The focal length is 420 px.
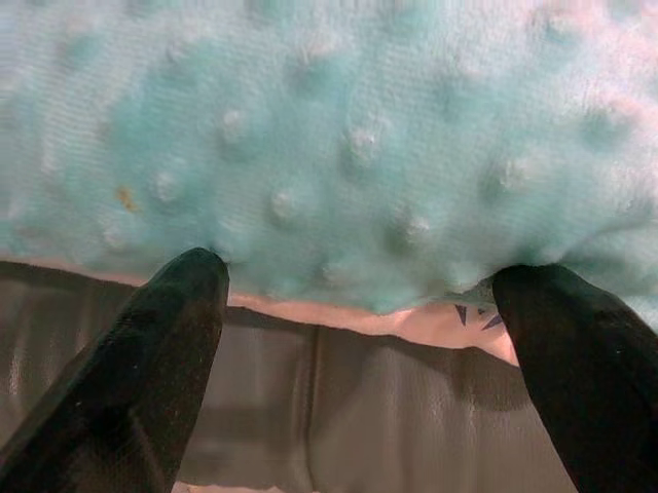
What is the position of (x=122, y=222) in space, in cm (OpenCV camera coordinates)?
(-4.7, -0.5, 9.5)

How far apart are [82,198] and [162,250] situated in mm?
21

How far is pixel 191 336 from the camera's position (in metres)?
0.075

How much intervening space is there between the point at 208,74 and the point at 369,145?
33 millimetres

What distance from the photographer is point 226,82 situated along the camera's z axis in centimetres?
7.8

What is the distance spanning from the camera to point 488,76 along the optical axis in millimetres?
71

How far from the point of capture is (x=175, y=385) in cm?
6.8

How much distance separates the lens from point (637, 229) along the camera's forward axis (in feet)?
0.266

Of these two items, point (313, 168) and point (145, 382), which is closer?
point (145, 382)

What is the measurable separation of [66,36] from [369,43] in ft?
0.204

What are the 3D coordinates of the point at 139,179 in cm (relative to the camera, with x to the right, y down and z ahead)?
(-4.1, -1.4, 8.8)

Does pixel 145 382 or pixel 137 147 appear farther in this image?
pixel 137 147

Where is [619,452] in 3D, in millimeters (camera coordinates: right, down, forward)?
(43, 31, 63)

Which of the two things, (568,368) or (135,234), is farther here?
(135,234)

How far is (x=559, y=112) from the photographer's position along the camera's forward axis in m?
0.072

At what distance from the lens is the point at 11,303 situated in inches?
7.64

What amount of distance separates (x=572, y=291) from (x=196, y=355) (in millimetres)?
71

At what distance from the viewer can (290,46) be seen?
0.243 feet

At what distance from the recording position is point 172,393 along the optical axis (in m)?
0.067
